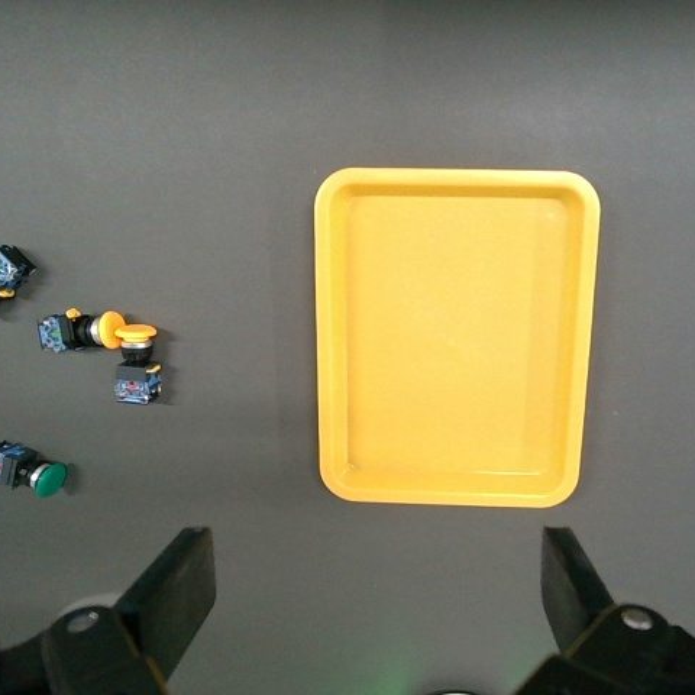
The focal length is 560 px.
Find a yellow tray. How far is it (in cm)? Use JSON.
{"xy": [458, 333], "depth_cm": 57.1}
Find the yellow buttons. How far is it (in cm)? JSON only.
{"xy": [81, 329], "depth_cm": 57.0}
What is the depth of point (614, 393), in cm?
57.5
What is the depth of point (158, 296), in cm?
58.3
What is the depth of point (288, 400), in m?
0.60
